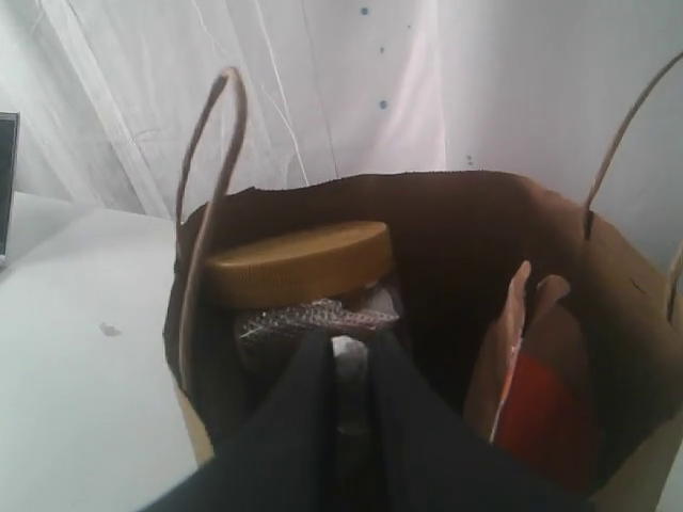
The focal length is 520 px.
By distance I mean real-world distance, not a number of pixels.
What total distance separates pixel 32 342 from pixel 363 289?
466mm

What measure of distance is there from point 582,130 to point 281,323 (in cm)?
42.2

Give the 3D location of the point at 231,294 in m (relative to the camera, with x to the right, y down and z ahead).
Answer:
(-0.046, 0.026, 0.223)

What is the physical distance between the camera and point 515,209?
12.31 inches

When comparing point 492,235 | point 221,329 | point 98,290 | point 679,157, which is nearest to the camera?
point 221,329

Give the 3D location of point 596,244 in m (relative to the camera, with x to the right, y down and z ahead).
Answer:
(0.126, 0.006, 0.262)

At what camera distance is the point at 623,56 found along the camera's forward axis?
0.467m

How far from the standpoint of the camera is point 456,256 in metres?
0.330

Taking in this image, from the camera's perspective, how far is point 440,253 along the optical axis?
32.8 cm

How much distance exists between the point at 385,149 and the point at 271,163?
0.185m

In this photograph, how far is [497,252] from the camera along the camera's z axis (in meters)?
0.328

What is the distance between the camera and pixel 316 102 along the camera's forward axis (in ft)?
2.153

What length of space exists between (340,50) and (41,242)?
0.458m

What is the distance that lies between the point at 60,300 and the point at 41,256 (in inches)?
4.06

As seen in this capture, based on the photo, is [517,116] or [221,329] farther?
[517,116]

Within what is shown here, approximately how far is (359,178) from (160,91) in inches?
22.00

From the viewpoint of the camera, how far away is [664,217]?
529mm

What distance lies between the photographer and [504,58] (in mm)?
516

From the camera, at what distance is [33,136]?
955 millimetres

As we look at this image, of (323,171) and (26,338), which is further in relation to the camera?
(323,171)

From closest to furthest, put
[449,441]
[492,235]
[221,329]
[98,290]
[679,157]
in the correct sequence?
[449,441]
[221,329]
[492,235]
[679,157]
[98,290]

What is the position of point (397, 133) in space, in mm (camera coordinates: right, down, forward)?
(68, -119, 629)
